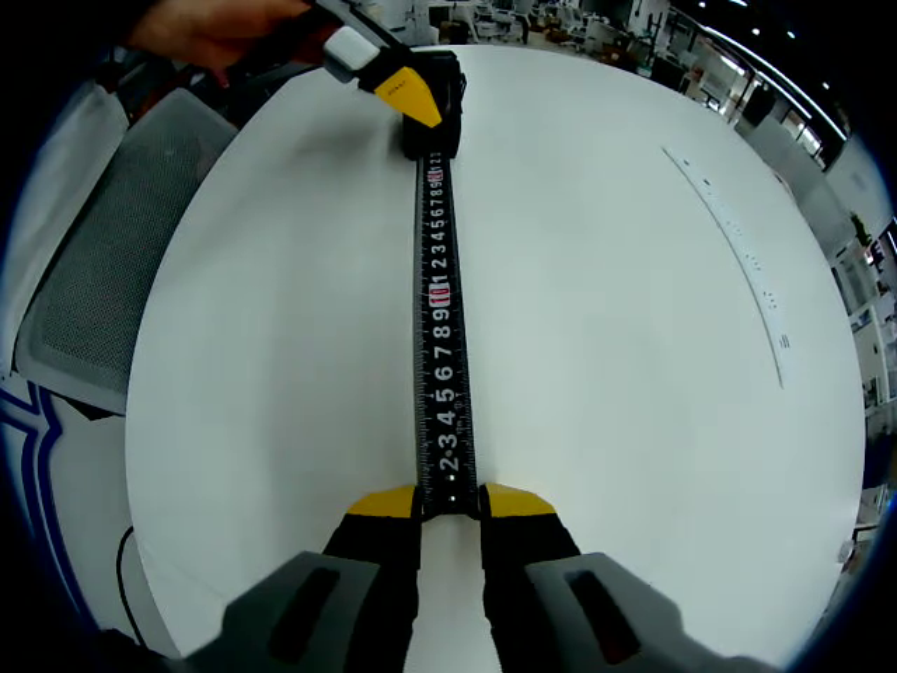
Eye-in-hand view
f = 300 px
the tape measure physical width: 2.2 centimetres
